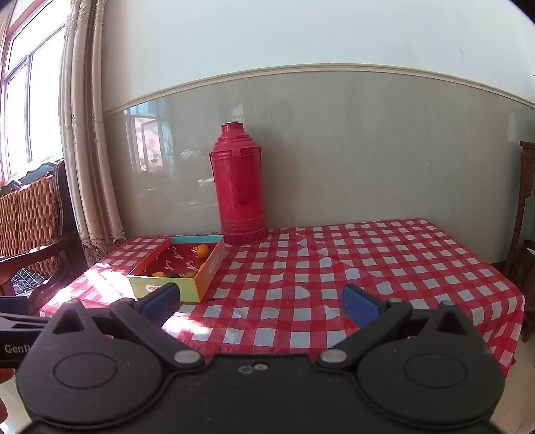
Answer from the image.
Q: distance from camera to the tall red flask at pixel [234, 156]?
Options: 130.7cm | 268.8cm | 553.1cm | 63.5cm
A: 63.5cm
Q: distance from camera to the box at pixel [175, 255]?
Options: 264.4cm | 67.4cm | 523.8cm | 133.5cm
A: 67.4cm
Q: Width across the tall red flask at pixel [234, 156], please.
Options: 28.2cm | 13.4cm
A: 13.4cm
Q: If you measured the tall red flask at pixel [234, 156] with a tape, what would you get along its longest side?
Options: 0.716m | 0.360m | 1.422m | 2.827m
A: 0.360m
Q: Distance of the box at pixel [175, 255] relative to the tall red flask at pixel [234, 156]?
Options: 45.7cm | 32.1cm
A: 32.1cm
